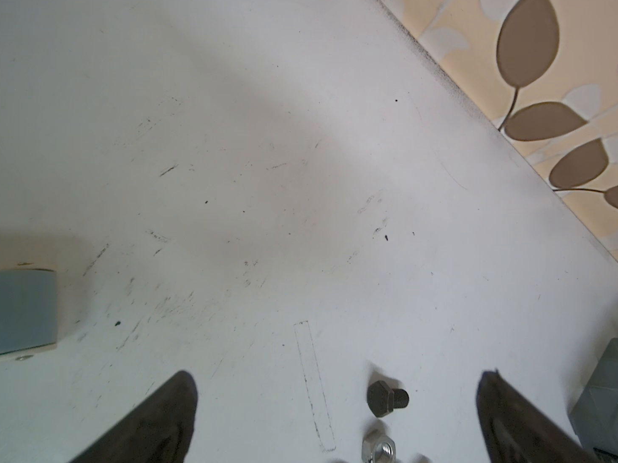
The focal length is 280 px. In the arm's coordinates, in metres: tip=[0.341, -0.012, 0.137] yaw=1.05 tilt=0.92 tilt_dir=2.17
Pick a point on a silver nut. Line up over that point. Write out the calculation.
Silver nut: pixel (378, 450)
Spot straight below the gripper: (245, 361)
Gap right in the picture ~ 0.104 m
Gap up in the picture ~ -0.063 m
Picture right, in the arm's axes = (cos(yaw), sin(yaw)) = (cos(1.05), sin(1.05)) = (0.498, 0.867)
Picture up, in the arm's axes = (-sin(yaw), cos(yaw)) = (-0.867, 0.498)
Move = gap right * picture right + gap up * picture up = 0.104 * (0.498, 0.867) + (-0.063) * (-0.867, 0.498) = (0.106, 0.059) m
Goal = tip + move = (0.341, -0.012) + (0.106, 0.059) = (0.447, 0.047) m
Length of the move = sqrt(0.106**2 + 0.059**2) = 0.121 m
Lined up to begin with (within 0.02 m)? 0.121 >= 0.02, so no
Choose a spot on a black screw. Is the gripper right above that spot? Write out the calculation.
Black screw: pixel (385, 397)
Spot straight below the gripper: (245, 361)
Gap right in the picture ~ 0.106 m
Gap up in the picture ~ -0.029 m
Picture right, in the arm's axes = (cos(yaw), sin(yaw)) = (cos(1.05), sin(1.05)) = (0.498, 0.867)
Picture up, in the arm's axes = (-sin(yaw), cos(yaw)) = (-0.867, 0.498)
Move = gap right * picture right + gap up * picture up = 0.106 * (0.498, 0.867) + (-0.029) * (-0.867, 0.498) = (0.078, 0.077) m
Goal = tip + move = (0.341, -0.012) + (0.078, 0.077) = (0.419, 0.065) m
Length of the move = sqrt(0.078**2 + 0.077**2) = 0.110 m
Lined up (within 0.02 m)? 0.110 >= 0.02, so no
